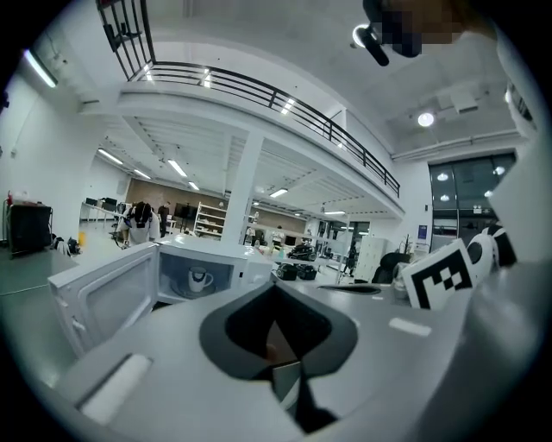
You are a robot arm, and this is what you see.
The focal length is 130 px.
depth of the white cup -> It's about 45.0 centimetres away.
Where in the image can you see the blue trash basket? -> I don't see any blue trash basket in this image.
